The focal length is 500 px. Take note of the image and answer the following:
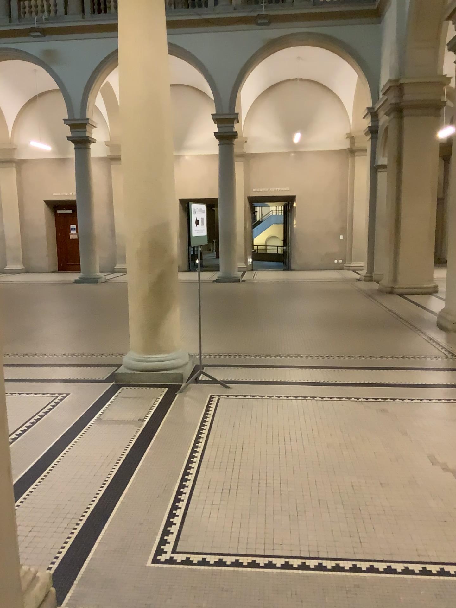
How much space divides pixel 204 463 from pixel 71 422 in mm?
1306

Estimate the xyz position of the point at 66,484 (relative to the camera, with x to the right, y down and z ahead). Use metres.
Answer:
(-0.99, 1.16, 3.11)

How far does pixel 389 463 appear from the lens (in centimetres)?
334

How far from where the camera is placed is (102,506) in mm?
2875

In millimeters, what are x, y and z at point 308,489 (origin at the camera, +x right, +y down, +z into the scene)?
(491, 1154, 3029)

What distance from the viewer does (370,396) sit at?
4.59 m

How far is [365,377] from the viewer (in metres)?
5.00

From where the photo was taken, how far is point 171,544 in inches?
99.3

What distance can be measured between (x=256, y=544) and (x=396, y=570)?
0.66 metres

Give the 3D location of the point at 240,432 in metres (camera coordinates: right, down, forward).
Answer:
(0.10, 1.04, 3.89)

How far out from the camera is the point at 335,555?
7.91ft

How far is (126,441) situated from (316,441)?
1.40 meters

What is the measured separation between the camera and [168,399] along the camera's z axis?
4.66 metres

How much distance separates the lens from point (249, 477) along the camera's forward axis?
10.5 ft

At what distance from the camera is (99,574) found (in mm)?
2312
